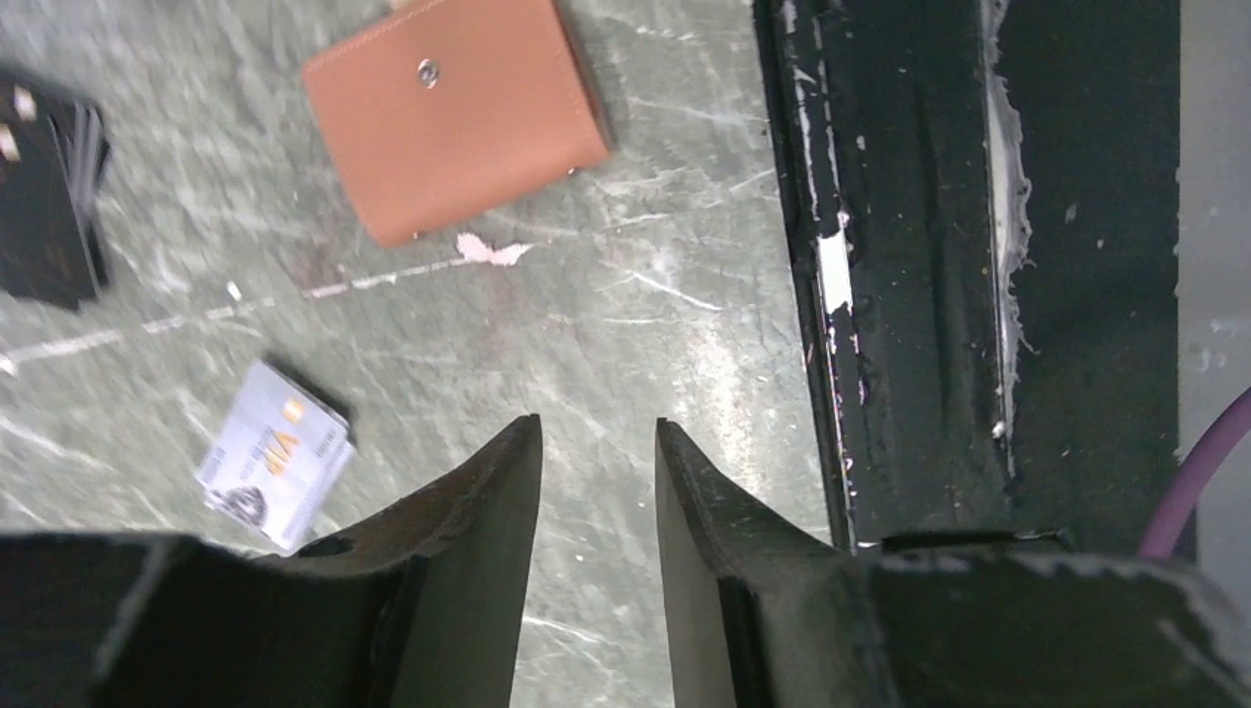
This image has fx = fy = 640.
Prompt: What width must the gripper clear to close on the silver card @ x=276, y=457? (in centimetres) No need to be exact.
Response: I'd estimate 6 cm.

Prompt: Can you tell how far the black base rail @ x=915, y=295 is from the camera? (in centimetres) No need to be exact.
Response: I'd say 24 cm.

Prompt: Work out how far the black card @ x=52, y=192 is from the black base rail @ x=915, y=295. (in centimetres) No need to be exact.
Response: Around 38 cm.

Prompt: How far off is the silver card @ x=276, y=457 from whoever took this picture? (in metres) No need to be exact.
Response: 0.31 m from the camera.

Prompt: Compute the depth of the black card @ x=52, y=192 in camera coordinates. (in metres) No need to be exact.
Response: I'd estimate 0.29 m.

